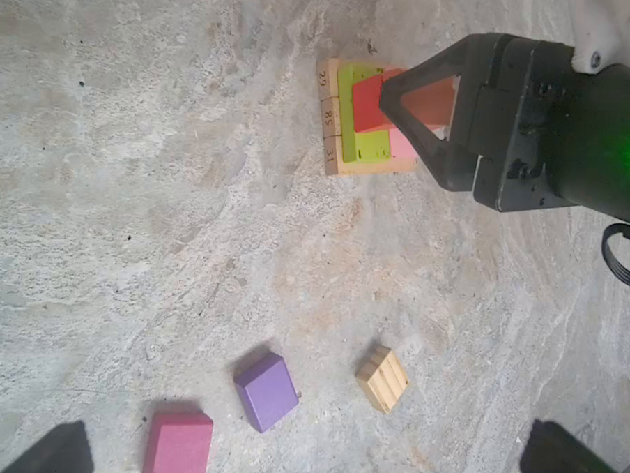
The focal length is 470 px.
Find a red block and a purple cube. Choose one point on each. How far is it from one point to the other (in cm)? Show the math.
Red block: pixel (179, 432), depth ≈ 24.7 cm
Purple cube: pixel (267, 391), depth ≈ 27.8 cm
Offset in the image plane ≈ 4.5 cm
Depth offset = 27.8 - 24.7 = 3.1 cm
Total distance = √(offset in the image plane² + depth offset²) = √(4.5² + 3.1²) = 5.5 cm
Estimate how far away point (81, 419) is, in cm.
23.5
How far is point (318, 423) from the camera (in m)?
0.310
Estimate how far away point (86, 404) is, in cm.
23.7
